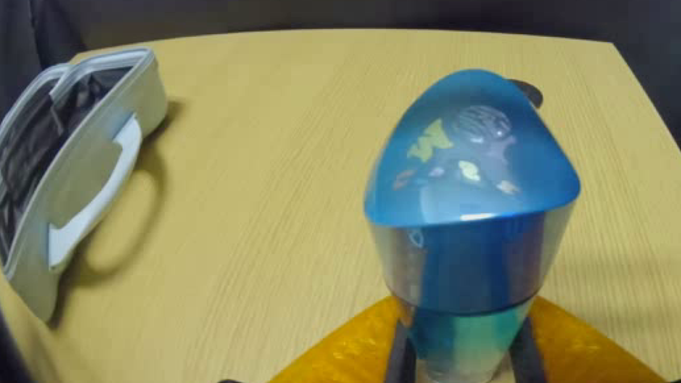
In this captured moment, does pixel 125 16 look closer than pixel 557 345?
No

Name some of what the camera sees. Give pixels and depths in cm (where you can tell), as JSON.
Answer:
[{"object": "white handle", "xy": [115, 173]}, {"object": "bottle", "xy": [470, 223], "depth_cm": 6.4}]

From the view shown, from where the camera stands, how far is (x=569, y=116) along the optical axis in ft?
0.89

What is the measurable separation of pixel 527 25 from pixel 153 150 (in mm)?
398

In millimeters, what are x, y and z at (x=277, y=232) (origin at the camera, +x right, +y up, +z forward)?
(-40, -29, 254)

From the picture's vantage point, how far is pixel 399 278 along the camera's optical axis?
0.09 metres

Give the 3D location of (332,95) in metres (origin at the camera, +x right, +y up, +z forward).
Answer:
(-0.008, 0.091, 0.344)

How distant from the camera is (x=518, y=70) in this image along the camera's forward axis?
32.4cm

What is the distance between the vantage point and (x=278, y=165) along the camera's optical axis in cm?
29.6

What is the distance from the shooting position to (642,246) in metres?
0.19

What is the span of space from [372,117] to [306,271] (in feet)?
0.49

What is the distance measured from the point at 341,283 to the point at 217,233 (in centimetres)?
9.3

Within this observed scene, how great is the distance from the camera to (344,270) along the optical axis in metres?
0.23

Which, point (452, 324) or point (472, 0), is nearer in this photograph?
point (452, 324)

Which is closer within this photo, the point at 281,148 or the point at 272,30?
the point at 281,148

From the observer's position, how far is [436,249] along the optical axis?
0.232ft

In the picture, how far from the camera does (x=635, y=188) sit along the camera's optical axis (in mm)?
215

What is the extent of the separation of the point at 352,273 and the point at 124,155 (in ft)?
0.62
